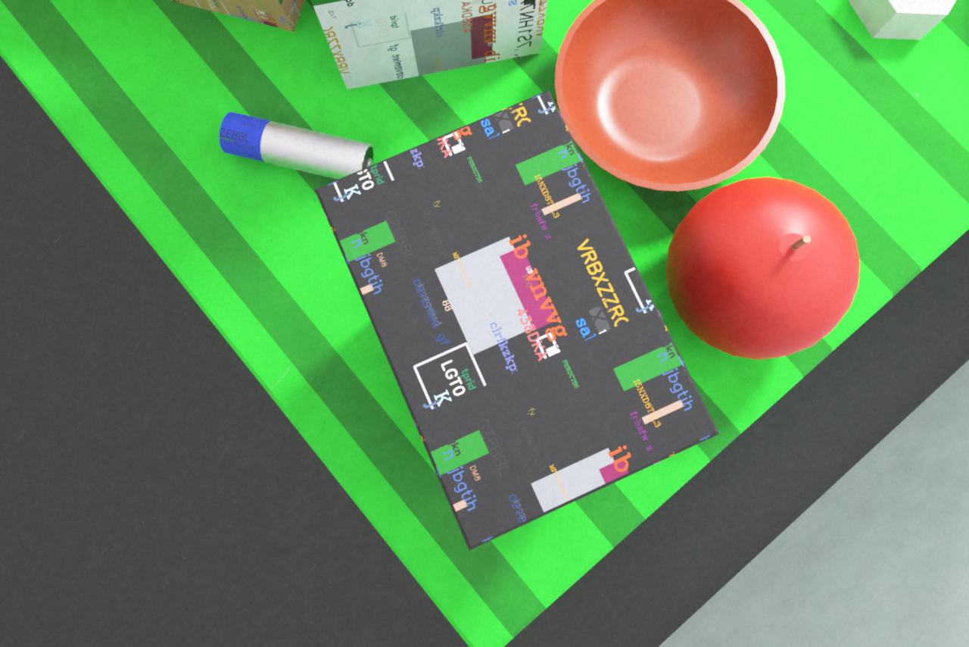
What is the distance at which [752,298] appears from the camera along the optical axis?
251mm

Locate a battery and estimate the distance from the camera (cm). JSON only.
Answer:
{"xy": [293, 146], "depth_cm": 30.6}

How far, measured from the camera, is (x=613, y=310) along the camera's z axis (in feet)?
0.543

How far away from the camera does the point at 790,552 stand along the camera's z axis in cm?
82.6

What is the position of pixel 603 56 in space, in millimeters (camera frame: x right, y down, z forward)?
(55, -122, 322)

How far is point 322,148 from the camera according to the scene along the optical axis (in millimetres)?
305

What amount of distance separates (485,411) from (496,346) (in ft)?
0.050

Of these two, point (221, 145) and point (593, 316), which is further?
point (221, 145)

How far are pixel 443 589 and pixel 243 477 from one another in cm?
68.5

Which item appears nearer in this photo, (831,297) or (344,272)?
(831,297)

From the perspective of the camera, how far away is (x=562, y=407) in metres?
0.162

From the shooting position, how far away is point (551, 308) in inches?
6.52

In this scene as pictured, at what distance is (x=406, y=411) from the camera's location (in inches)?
12.01

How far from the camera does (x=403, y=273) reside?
167mm

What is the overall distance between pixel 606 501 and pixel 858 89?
223 mm

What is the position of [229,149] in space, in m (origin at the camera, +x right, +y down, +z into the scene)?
(-0.113, -0.077, 0.312)

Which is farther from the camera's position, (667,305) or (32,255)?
(32,255)

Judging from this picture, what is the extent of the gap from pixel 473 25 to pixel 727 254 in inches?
5.66
